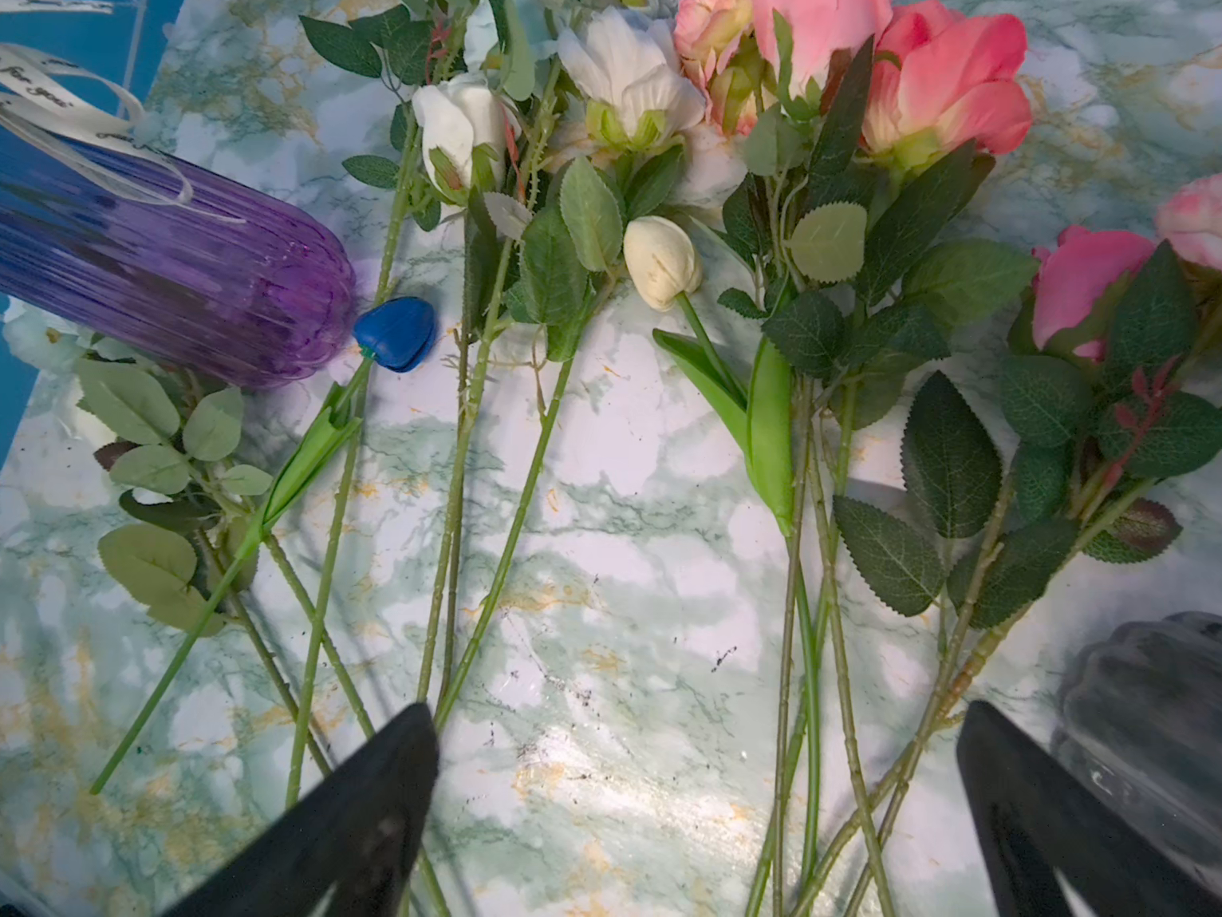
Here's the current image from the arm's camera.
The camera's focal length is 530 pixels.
In a vertically flipped version of this photo, is the vase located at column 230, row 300 on the right or left?
Answer:
left
If a plate must go to the left of both the vase and the small flower located at column 656, row 243 in the image, which one must it go beside, the small flower located at column 656, row 243 or the vase?
Answer:
the vase
